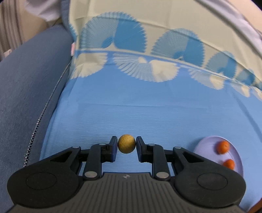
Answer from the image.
**Question:** what is the distance from camera to point (186, 41) minus the distance to the pale lilac plate at (206, 146)
Tell me briefly.
**Answer:** Around 169 millimetres deeper.

**Question:** Quick one: depth of the light blue cloth at (131, 114)? Answer in a sentence.
**Answer:** It's about 316 millimetres away.

**Question:** What depth does the camera see the small round yellow-brown fruit at (127, 143) at? Tell me briefly.
**Answer:** 137 millimetres or so.

**Question:** How far does the pale lilac plate at (206, 146) sit from the light blue cloth at (131, 114)? Answer in a sentence.
**Answer:** They're about 219 millimetres apart.

**Question:** Depth reading at the dark blue upholstered armrest at (28, 92)? Tell me briefly.
**Answer:** Around 188 millimetres.

